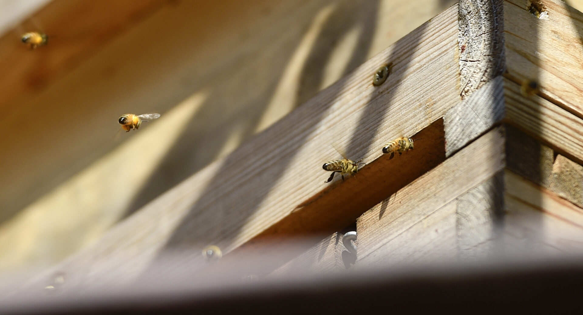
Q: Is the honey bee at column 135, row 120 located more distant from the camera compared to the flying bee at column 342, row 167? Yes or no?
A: Yes
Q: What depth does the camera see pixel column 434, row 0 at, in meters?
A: 0.331
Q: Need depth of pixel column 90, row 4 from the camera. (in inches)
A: 15.6
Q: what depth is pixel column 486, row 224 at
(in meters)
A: 0.189
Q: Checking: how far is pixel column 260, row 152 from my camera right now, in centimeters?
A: 27.1
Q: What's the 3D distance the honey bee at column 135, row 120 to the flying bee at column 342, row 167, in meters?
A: 0.157
